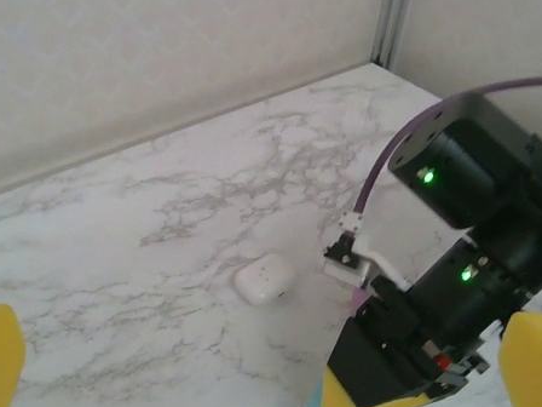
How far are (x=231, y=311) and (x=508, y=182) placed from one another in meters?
0.279

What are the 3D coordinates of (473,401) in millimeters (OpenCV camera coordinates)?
(171, 167, 406)

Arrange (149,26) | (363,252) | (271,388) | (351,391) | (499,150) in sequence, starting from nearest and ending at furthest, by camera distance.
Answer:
(499,150) → (351,391) → (363,252) → (271,388) → (149,26)

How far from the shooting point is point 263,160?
633mm

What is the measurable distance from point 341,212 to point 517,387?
478 millimetres

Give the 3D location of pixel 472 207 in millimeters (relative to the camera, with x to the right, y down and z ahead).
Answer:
(117, 2, 278)

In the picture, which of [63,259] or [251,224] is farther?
[251,224]

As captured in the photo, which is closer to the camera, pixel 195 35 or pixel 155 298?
pixel 155 298

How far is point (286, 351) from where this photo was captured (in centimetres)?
42.7

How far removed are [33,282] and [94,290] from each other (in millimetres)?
63

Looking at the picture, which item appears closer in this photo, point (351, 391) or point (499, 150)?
point (499, 150)

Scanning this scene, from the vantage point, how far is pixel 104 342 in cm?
42.1

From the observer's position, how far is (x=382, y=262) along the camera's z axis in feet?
1.169

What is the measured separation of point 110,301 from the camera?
0.453 metres

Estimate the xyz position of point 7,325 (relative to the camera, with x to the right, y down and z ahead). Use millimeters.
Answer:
(-52, 24, 92)

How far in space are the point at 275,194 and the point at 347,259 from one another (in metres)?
0.236

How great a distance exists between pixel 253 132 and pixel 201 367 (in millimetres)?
366

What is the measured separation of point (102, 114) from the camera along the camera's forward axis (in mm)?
616

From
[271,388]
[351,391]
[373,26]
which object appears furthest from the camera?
[373,26]

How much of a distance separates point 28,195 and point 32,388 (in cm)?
25.1

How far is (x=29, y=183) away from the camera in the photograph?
57.3 centimetres

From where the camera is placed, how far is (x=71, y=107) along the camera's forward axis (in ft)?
1.909

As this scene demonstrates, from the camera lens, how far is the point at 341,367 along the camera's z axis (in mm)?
312
